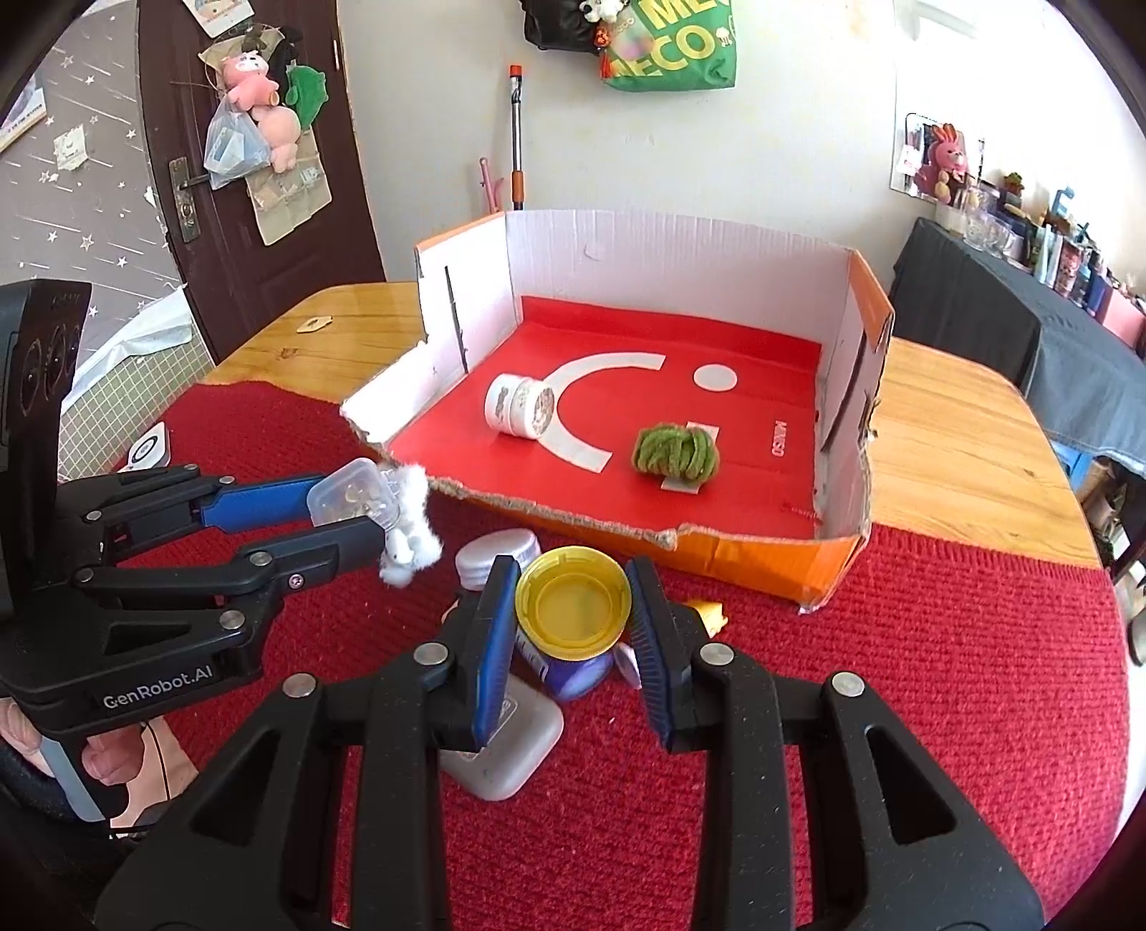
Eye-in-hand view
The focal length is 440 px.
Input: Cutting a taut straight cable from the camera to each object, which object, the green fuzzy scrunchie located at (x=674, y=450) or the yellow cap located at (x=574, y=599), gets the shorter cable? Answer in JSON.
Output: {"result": "the yellow cap"}
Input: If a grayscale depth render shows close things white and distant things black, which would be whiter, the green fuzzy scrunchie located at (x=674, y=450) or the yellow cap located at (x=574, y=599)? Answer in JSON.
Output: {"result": "the yellow cap"}
